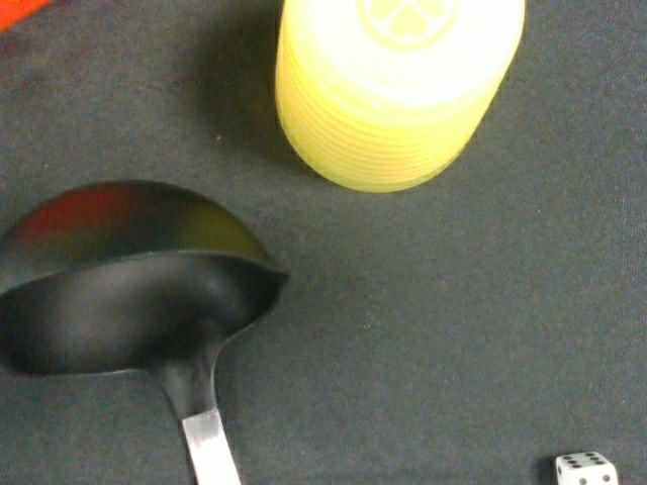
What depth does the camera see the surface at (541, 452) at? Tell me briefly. Approximately 9 inches.
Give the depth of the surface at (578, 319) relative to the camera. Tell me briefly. That's 9 inches.
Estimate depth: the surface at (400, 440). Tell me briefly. 9 inches or so.
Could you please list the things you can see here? There is a black ladle, a yellow cup, a white die and part of something orange-red in the corner, all on a dark surface.
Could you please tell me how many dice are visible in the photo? Just one
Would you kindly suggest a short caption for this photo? Kitchen and game items on a dark surface
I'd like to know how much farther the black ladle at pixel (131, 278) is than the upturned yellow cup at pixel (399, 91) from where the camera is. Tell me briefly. Around 2 inches, I think.
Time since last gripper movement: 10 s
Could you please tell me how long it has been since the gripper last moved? It has been 10 seconds since the gripper last moved.
